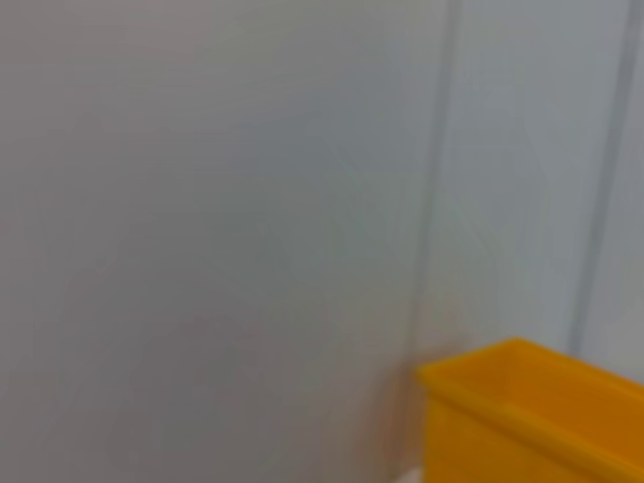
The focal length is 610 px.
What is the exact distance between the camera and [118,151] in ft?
0.905

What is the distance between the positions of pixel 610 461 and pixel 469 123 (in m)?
0.267

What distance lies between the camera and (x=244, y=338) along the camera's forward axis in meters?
0.355

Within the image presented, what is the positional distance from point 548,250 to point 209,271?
48.0cm

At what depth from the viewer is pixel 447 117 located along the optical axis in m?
0.470

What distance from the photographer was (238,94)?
1.040ft

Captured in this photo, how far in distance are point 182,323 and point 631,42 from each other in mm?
670

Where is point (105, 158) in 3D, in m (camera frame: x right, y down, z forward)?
(-0.093, -0.038, 0.272)

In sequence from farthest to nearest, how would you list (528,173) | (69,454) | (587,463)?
(528,173) > (587,463) > (69,454)

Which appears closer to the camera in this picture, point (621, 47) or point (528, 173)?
point (528, 173)

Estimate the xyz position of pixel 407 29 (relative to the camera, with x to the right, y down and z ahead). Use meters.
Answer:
(0.061, -0.142, 0.409)

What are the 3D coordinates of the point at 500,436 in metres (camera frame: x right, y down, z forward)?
(0.125, 0.130, 0.417)

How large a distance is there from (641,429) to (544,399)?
79mm

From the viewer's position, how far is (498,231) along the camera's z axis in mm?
580

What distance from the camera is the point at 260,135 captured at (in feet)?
1.086

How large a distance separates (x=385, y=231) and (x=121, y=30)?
23.6cm

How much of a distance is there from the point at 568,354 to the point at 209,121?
68.3 centimetres

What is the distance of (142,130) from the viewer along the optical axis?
0.282m

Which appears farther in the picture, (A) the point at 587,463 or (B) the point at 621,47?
(B) the point at 621,47

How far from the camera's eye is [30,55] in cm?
24.1

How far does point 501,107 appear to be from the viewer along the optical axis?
53.0 centimetres

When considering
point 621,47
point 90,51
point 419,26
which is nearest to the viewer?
point 90,51

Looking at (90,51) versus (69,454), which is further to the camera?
(69,454)
